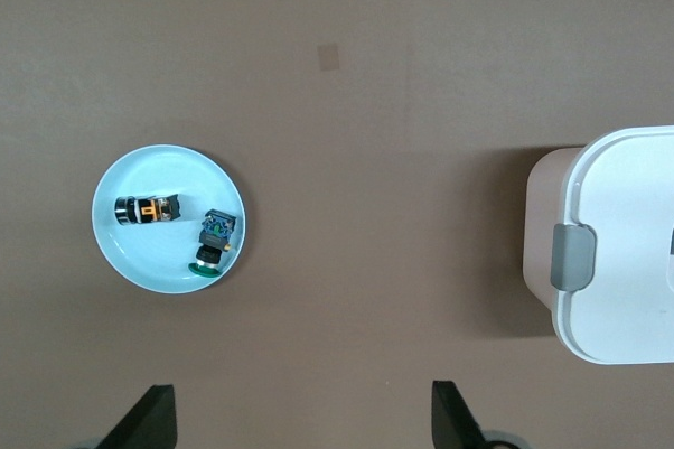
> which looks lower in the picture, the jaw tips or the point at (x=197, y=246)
the jaw tips
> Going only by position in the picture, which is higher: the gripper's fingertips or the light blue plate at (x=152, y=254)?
the light blue plate at (x=152, y=254)
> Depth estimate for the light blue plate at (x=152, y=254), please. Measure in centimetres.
55.1
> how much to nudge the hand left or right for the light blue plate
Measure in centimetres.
left: 22.1
